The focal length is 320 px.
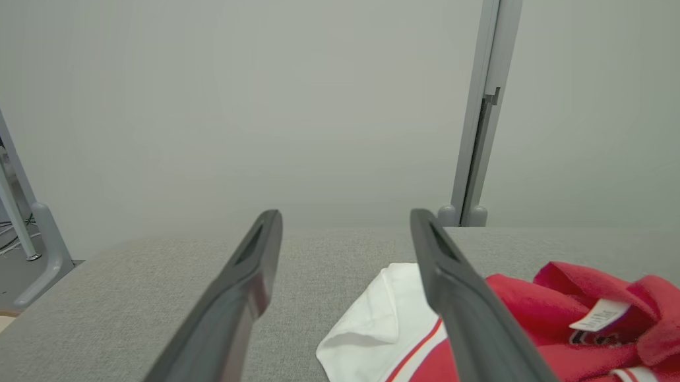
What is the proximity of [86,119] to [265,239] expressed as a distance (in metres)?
0.803

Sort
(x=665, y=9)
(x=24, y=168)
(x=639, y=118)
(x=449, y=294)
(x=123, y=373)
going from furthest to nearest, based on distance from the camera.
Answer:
1. (x=24, y=168)
2. (x=639, y=118)
3. (x=665, y=9)
4. (x=123, y=373)
5. (x=449, y=294)

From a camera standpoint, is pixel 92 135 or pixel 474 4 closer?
pixel 474 4

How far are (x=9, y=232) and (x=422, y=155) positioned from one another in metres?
1.466

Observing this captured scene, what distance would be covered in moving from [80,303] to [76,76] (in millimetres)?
550

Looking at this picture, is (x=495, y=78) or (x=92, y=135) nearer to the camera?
(x=495, y=78)

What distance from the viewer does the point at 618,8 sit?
55.5cm

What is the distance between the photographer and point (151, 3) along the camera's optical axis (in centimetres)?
58.9

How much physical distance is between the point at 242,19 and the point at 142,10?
0.183 metres

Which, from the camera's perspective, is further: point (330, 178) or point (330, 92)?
point (330, 178)

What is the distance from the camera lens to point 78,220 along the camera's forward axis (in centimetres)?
79.7

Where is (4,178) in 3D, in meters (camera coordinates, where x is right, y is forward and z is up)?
(-0.931, 0.886, 0.036)

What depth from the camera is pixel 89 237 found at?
2.681ft

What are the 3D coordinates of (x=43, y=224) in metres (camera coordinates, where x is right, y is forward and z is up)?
(-0.723, 0.783, -0.083)

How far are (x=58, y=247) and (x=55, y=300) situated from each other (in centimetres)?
65.5

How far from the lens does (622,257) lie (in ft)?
1.132

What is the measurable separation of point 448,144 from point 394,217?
20.8cm

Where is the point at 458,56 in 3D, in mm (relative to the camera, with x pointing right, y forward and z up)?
(228, 612, 259)

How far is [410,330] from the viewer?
0.243 m

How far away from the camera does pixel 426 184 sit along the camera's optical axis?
2.397ft

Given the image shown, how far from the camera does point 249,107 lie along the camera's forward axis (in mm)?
667

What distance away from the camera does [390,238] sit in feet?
1.312

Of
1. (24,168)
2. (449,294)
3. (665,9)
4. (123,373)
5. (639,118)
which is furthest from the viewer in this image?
(24,168)
